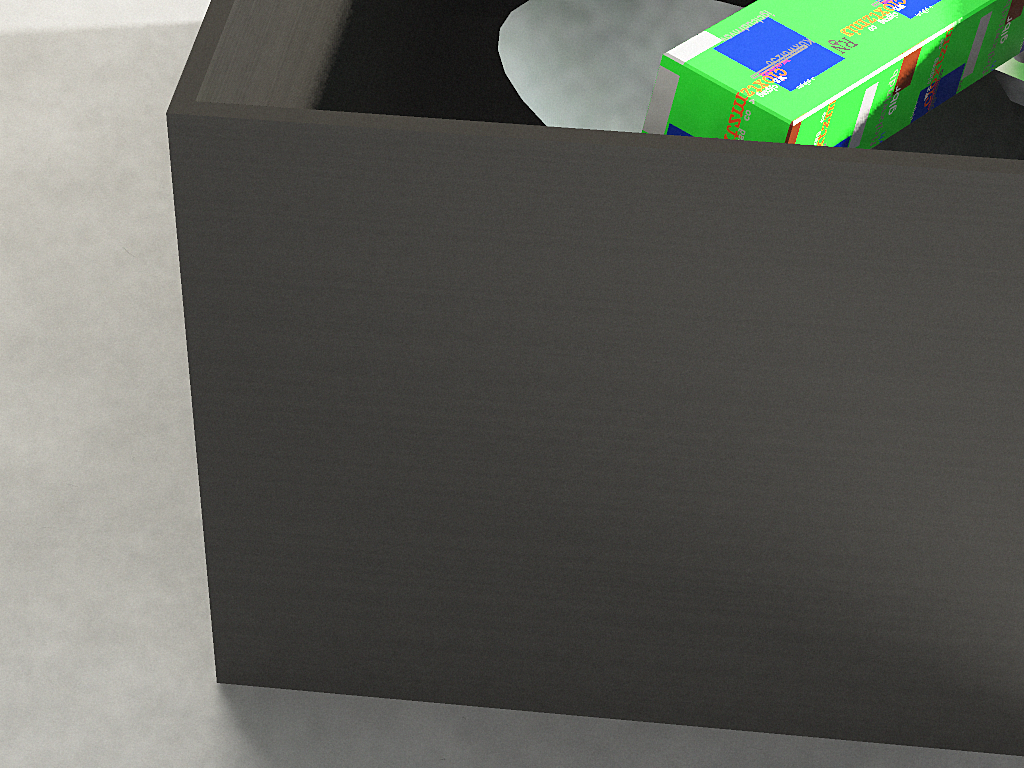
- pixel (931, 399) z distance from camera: 1.21 m
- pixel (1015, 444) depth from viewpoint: 1.21 m
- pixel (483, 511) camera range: 1.26 m
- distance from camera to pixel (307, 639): 1.31 m
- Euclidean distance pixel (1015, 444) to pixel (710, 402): 0.09 m
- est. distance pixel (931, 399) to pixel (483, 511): 0.15 m
